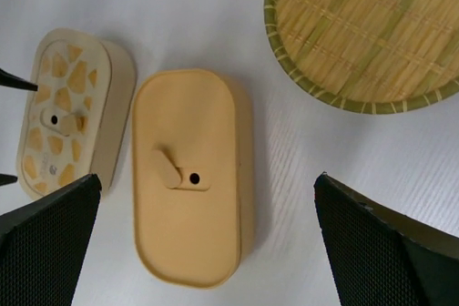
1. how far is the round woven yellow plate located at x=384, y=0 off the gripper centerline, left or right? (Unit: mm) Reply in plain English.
The side-to-side move that centers the gripper on the round woven yellow plate is 136 millimetres right.
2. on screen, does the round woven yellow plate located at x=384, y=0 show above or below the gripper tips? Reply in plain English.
The round woven yellow plate located at x=384, y=0 appears above the gripper tips in the 2D image.
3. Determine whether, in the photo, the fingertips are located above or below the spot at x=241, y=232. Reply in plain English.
The fingertips appear above the spot at x=241, y=232 in the photo.
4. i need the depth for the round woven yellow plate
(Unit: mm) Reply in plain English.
The camera is separated from the round woven yellow plate by 272 millimetres.
